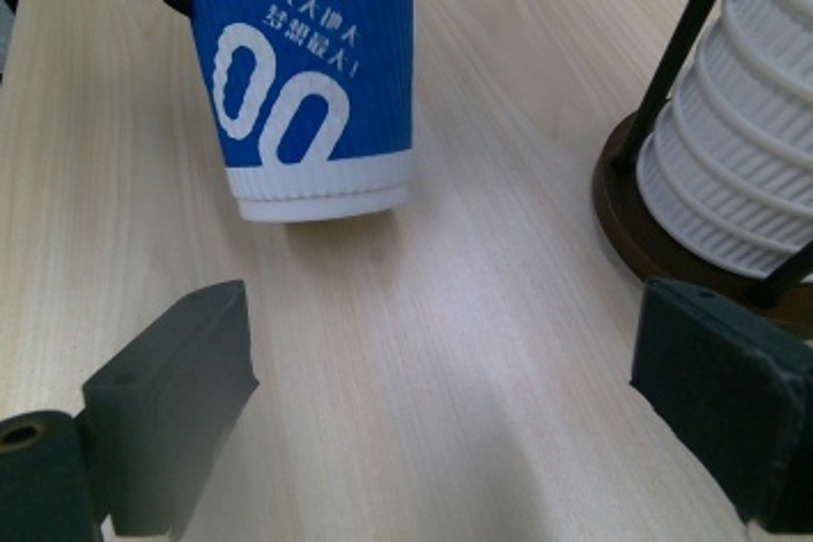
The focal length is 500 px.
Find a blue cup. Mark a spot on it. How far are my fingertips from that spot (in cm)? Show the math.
Where the fingertips would meet: at (438, 304), depth ≈ 11.2 cm
Blue cup: at (308, 109), depth ≈ 13.4 cm
Forward = object depth − fingertip depth = 13.4 − 11.2 = 2.2 cm
Right of the fingertips ≈ -3.3 cm
Down from the fingertips ≈ -5.1 cm
Straight-line distance = √(forward² + right² + down²) = √(2.2² + (-3.3)² + (-5.1)²) = 6.5 cm
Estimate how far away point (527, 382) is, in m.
0.158
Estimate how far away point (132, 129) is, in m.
0.219
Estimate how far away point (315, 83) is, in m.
0.132
